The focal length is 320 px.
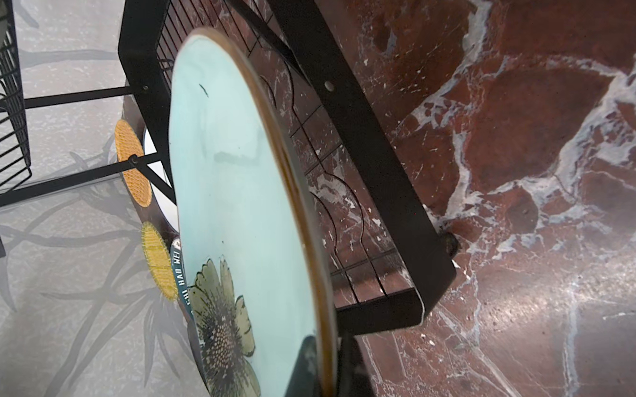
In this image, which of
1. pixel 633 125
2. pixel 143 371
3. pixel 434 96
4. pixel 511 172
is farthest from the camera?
pixel 143 371

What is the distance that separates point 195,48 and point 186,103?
0.128ft

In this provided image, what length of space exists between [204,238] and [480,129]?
0.629 feet

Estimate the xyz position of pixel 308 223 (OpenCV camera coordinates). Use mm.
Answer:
(-2, 5, 78)

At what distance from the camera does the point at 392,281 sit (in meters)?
0.303

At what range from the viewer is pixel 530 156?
0.191 m

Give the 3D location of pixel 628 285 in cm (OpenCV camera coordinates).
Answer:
(17.4, 4.5, 17.8)

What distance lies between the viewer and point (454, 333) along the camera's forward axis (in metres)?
0.272

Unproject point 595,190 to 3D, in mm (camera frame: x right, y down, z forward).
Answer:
(155, -5, 174)

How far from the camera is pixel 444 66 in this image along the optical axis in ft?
0.687

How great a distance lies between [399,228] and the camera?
20.3cm

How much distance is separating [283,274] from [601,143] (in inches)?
7.00

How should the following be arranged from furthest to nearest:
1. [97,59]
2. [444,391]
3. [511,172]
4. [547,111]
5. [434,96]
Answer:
[97,59], [444,391], [434,96], [511,172], [547,111]

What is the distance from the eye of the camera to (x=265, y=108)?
3.43 inches

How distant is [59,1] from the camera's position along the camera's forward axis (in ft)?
1.632

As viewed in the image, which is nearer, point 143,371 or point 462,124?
point 462,124

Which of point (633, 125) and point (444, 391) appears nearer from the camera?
point (633, 125)

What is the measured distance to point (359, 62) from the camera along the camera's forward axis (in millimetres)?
255

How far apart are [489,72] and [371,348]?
278 mm

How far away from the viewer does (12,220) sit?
2.577ft

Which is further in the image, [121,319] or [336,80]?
[121,319]

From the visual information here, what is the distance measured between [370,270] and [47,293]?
0.816 meters

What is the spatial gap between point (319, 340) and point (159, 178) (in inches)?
15.38
